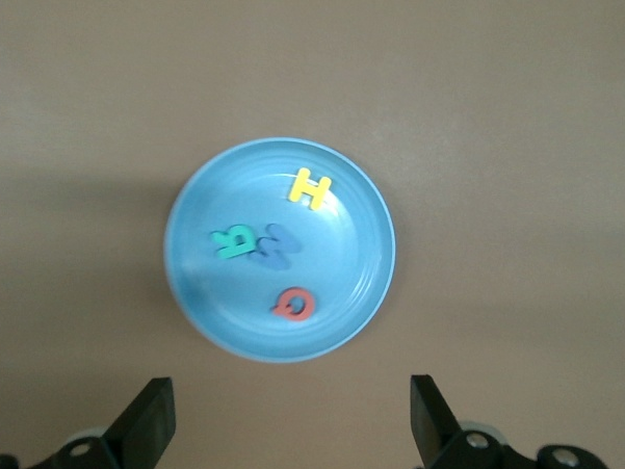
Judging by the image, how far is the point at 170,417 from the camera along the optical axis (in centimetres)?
14.7

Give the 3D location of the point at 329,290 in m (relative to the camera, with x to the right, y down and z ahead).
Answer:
(0.016, 0.052, 0.374)

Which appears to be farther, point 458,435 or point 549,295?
point 549,295

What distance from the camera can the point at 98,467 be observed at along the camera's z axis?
0.096m

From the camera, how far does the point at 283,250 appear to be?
36.4cm

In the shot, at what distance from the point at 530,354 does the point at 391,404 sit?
5.92 inches

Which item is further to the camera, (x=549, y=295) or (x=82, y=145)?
(x=549, y=295)

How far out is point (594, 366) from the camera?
407 mm

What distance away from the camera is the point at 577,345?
403 mm

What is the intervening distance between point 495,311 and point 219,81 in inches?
13.29

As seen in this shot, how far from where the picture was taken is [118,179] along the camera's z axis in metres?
0.356

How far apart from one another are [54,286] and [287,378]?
0.229 m

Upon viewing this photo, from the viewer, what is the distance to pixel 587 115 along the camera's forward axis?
1.221ft

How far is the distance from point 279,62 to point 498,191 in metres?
0.235

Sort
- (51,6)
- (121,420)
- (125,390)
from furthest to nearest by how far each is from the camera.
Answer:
(125,390) → (51,6) → (121,420)

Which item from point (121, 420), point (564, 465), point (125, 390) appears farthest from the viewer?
point (125, 390)

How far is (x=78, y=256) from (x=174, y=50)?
7.89 inches

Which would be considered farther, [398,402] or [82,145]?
[398,402]

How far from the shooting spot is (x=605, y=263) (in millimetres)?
393

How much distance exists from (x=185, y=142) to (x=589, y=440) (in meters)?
0.508

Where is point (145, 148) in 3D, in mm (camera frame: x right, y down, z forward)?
(-147, -76, 354)

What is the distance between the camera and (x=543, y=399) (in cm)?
40.9

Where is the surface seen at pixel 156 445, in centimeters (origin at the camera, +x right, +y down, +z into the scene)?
(-5.2, 7.0, 13.3)
